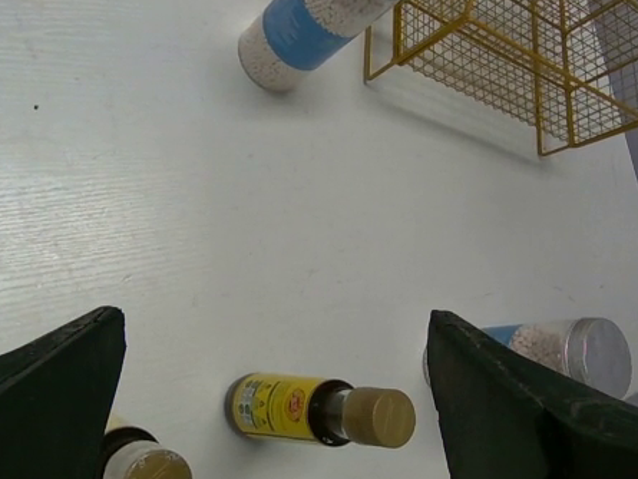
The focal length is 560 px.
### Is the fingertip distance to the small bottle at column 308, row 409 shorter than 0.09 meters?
no

